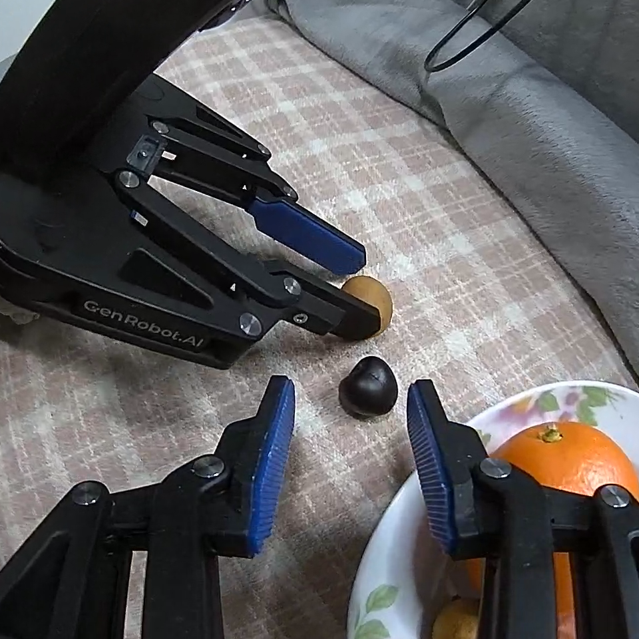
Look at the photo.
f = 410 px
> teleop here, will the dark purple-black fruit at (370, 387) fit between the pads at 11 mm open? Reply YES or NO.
NO.
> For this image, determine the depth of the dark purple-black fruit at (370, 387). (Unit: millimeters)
159 mm.
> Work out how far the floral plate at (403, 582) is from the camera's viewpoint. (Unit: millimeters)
116 mm.
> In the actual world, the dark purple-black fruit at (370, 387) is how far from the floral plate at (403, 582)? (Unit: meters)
0.078 m.
